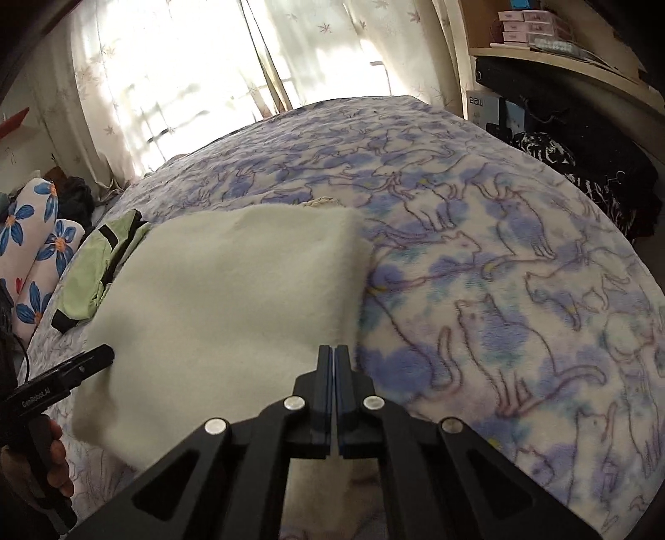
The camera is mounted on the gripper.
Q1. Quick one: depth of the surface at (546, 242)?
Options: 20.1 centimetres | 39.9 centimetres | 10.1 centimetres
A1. 20.1 centimetres

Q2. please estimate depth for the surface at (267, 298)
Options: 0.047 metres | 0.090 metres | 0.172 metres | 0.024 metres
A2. 0.172 metres

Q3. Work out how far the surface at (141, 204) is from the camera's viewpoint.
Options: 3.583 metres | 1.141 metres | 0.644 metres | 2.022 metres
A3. 0.644 metres

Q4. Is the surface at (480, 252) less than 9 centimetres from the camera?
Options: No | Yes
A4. No

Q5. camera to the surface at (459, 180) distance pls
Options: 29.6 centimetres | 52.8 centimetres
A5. 29.6 centimetres

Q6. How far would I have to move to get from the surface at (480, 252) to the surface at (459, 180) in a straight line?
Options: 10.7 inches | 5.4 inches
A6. 5.4 inches

